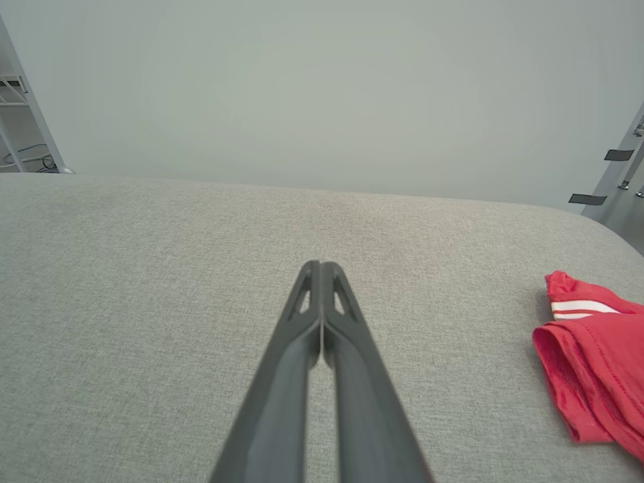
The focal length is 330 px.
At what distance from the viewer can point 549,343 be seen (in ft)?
0.82

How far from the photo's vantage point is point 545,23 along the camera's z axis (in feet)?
1.60

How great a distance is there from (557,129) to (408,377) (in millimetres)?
561

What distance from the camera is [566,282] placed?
0.946ft

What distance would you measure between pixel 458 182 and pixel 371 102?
0.23 metres

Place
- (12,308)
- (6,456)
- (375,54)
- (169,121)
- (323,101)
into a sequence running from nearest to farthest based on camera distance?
(6,456) < (12,308) < (375,54) < (323,101) < (169,121)

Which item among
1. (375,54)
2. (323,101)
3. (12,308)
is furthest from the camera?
(323,101)

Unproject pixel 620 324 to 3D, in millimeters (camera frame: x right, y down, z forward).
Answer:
(214, 60, 238)

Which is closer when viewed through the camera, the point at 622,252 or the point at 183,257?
the point at 183,257

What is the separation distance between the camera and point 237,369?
0.780ft

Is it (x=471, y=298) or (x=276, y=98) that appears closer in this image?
(x=471, y=298)

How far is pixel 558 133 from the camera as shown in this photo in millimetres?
579

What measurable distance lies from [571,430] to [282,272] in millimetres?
244

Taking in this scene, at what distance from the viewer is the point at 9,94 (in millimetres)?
2174

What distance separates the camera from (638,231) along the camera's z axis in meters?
1.29

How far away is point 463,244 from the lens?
37.2cm

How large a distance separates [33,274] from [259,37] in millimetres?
481

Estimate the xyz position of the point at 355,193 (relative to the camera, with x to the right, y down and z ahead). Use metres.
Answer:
(0.048, -0.069, 0.481)

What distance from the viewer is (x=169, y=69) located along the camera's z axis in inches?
23.59

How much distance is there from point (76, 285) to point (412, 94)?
55.5cm

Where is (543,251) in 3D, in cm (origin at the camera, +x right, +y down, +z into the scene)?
(24.6, 1.1, 37.2)

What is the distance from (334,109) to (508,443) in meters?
0.55

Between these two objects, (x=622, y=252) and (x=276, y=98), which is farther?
(x=276, y=98)
